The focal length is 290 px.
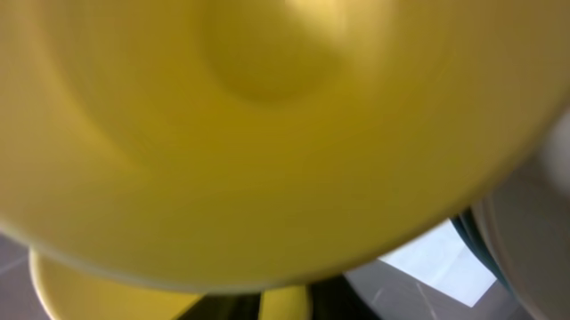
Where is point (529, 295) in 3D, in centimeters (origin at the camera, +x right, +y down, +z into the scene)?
(8.0, 4.4, 9.3)

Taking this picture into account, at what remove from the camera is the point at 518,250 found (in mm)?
110

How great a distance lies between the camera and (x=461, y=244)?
174 millimetres

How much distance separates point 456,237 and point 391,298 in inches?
2.25

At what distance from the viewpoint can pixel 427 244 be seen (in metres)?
0.175

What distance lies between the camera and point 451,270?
0.179 m

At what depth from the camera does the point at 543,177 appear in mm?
135

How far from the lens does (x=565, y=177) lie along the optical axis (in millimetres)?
133

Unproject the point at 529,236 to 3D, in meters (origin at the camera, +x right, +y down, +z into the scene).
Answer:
(0.103, 0.032, 0.119)

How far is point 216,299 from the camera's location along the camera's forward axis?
0.208 feet

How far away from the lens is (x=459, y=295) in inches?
7.25

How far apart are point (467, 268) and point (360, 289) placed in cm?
6.7

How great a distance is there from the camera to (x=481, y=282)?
0.592 ft

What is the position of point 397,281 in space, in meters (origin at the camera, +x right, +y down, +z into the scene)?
(0.074, 0.078, 0.184)

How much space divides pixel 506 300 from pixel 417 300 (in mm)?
56

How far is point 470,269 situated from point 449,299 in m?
0.025
